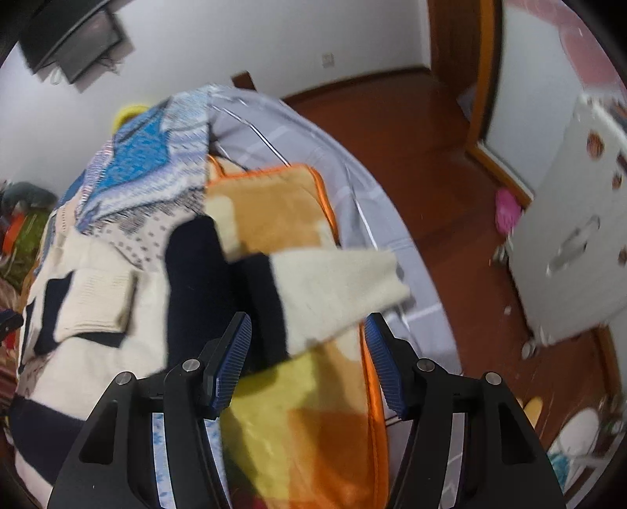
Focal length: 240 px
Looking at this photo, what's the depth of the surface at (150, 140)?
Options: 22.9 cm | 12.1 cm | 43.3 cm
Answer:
43.3 cm
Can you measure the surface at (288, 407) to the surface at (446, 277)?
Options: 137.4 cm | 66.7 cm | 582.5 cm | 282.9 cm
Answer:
66.7 cm
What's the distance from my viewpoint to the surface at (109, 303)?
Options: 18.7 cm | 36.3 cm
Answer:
18.7 cm
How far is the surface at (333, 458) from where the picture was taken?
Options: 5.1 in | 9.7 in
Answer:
5.1 in
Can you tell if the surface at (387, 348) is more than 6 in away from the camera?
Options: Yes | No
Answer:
No
